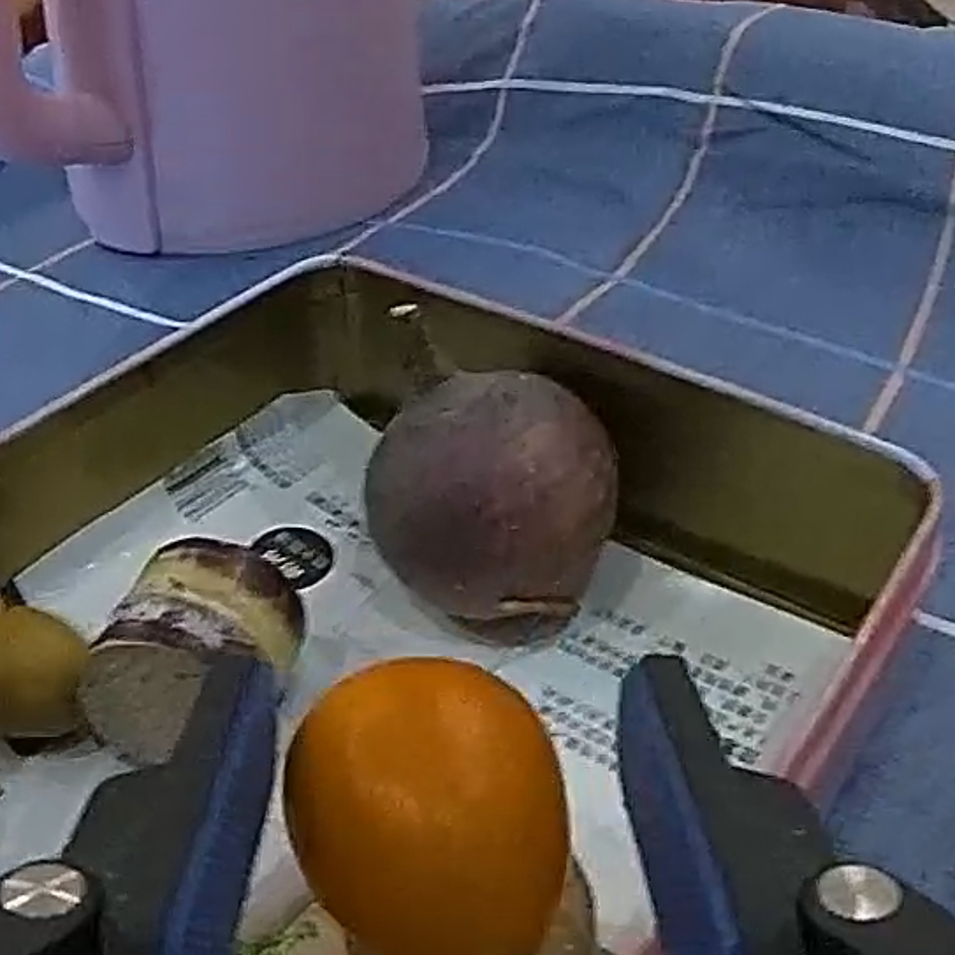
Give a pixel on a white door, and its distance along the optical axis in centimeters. I can't find the white door in this picture.
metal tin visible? Yes
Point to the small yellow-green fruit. 18,667
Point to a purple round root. 493,502
